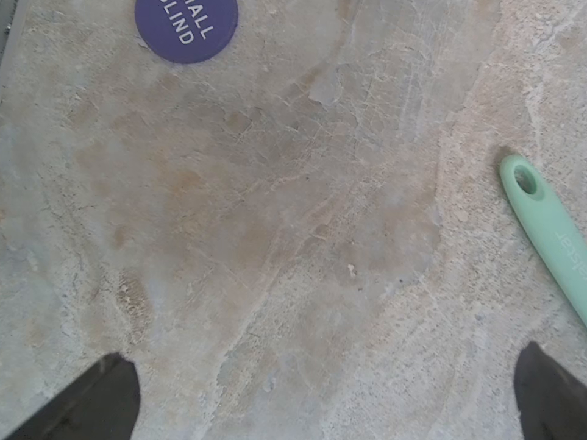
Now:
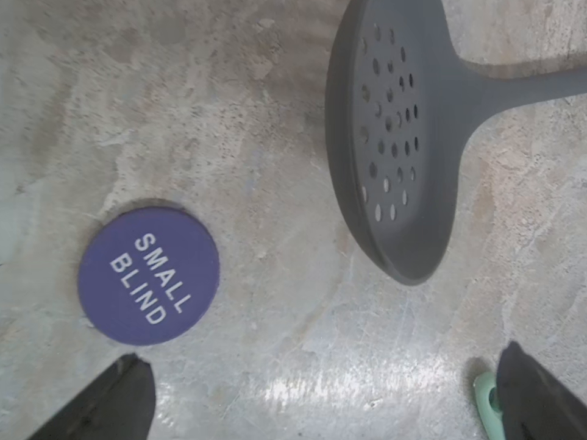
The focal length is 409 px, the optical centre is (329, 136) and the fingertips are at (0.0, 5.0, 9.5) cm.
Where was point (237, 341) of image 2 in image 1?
[251, 79]
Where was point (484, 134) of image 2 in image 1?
out of view
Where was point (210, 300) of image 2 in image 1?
[229, 38]
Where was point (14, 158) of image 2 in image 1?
out of view
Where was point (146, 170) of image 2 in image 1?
out of view
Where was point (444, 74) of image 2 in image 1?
out of view
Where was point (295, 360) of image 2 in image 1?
[302, 106]
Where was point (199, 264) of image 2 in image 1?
[221, 5]
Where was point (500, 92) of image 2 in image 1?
out of view
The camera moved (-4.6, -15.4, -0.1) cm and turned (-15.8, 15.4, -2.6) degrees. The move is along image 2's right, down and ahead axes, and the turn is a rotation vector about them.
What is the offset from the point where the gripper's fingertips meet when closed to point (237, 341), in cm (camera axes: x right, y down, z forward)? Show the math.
In image 1: (251, 79)
Lens distortion: small
Without the rotation = (251, 79) rotated by (15.8, -15.4, 2.6) degrees = (120, -64)
Disparity in y = -64 − 341 = -405 px
Pixels from centre = -64 − 136 = -200 px
Depth = (focal length × move down − pixels from centre × move ahead) / disparity = (409 × (-15.4) − (-200) × (-0.1)) / (-405) = (-6298.6 − 20) / (-405) = -6318.6 / (-405) = 15.6 cm
Right of the camera ≈ -3.5 cm
Down from the camera ≈ 7.3 cm
From the fingertips = (right, down, depth) − fingertips = (-3.5, 7.3, 15.6) − (0.0, 5.0, 9.5) = (-3.5, 2.3, 6.1) cm
If I closed now, would that point be between the fingertips? no
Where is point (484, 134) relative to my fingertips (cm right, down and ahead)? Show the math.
In image 1: out of view, so can't triangulate
Depth ≈ 19.8 cm
Right of the camera = (x − centre x) × depth / focal length = (484 − 329) × 19.8 / 409 = 7.5 cm
Down from the camera = (y − centre y) × depth / focal length = (134 − 136) × 19.8 / 409 = -0.1 cm
From the fingertips = (right, down, depth) − fingertips = (7.5, -0.1, 19.8) − (0.0, 5.0, 9.5) = (7.5, -5.1, 10.3) cm
If I closed now, would that point be between the fingertips? no
